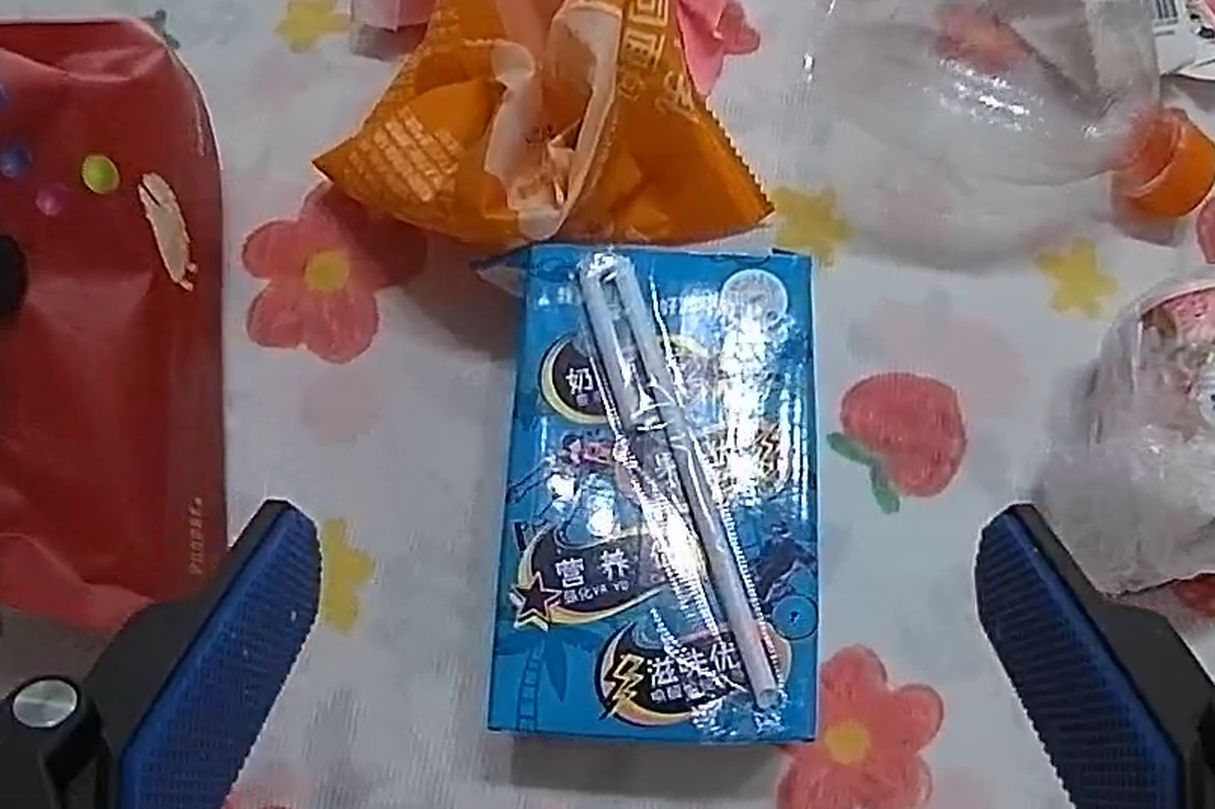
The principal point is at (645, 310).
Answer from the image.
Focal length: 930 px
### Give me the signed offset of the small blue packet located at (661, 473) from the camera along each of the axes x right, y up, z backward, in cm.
(0.3, -4.0, -18.2)

